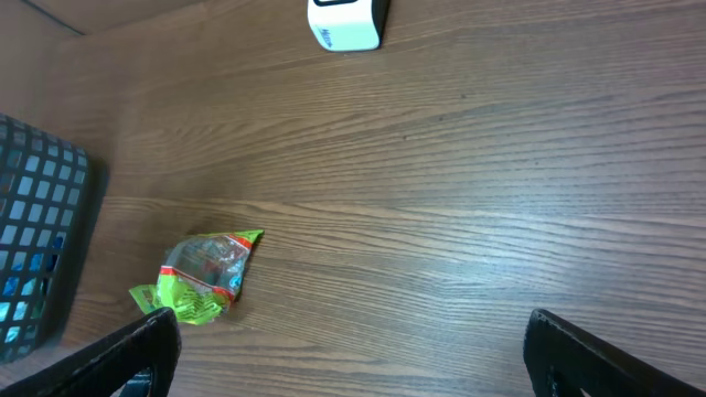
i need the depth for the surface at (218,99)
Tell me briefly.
Maybe 57.4 centimetres.
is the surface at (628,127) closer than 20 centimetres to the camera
no
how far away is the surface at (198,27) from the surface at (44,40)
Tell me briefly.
Roughly 54.5 centimetres in a straight line.
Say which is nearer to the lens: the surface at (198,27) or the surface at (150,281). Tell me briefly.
The surface at (150,281).
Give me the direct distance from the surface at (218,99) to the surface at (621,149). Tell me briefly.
I'd say 53.5 centimetres.
